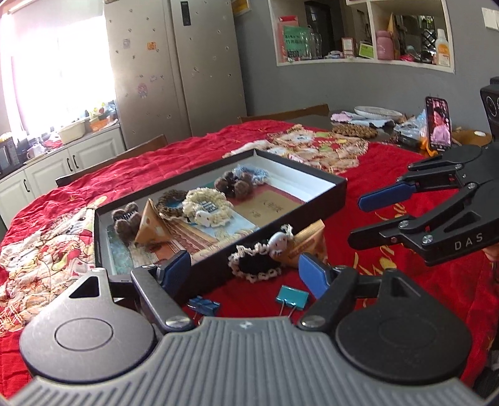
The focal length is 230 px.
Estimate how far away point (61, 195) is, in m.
0.467
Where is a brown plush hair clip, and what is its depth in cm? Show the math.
Pixel: (233, 186)
Opposite edges: (214, 183), (252, 186)
Size in the image = √((252 - 214)² + (186 - 183)²) = 38 px
Physical size ≈ 5.9 cm
Distance from the camera = focal length · physical size / size in the image = 230 · 5.9 / 38 = 35.7 cm
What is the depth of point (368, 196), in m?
0.201
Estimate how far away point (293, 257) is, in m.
0.216
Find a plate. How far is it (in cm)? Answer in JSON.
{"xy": [373, 113], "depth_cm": 78.6}
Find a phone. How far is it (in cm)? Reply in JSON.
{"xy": [437, 107], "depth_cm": 41.9}
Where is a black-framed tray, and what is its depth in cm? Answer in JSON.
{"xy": [298, 195], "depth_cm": 34.2}
